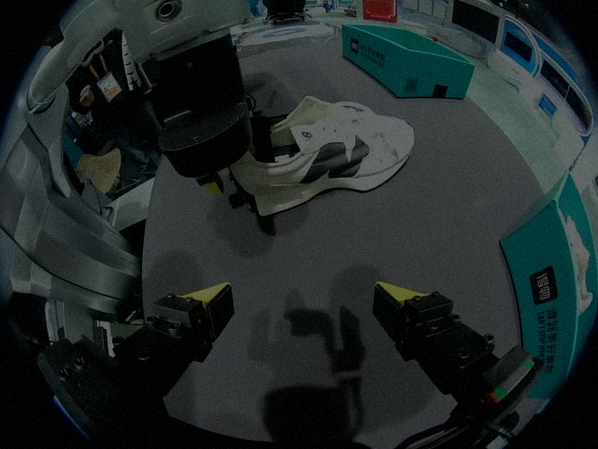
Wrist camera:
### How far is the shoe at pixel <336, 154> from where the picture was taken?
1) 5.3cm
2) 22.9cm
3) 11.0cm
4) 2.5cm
2)

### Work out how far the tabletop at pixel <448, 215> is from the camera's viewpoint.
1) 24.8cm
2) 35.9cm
1)

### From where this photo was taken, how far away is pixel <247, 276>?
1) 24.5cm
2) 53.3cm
1)

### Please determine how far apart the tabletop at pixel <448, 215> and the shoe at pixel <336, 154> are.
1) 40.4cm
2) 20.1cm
2)

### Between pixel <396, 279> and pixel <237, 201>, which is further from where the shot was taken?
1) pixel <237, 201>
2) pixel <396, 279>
1)

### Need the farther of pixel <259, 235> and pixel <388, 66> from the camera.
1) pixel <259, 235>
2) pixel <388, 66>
2)

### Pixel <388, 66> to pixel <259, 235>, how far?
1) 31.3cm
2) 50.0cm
2)

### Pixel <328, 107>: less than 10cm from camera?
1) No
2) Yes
1)

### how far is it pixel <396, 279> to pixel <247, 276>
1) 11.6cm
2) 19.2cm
2)

